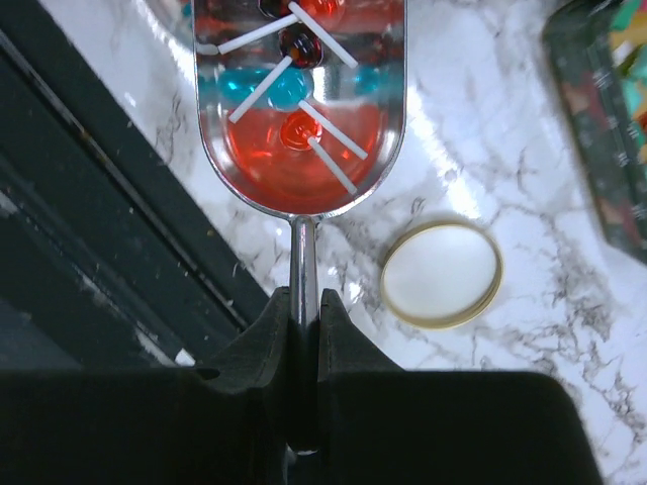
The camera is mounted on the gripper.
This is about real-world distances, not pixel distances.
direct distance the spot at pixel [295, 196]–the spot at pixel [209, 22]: 5.4 centimeters
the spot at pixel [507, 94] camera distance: 23.5 centimeters
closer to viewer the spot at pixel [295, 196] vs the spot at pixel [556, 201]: the spot at pixel [295, 196]
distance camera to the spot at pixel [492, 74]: 23.0 centimeters
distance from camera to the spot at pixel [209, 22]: 10.9 centimeters
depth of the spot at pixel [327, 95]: 11.5 centimeters
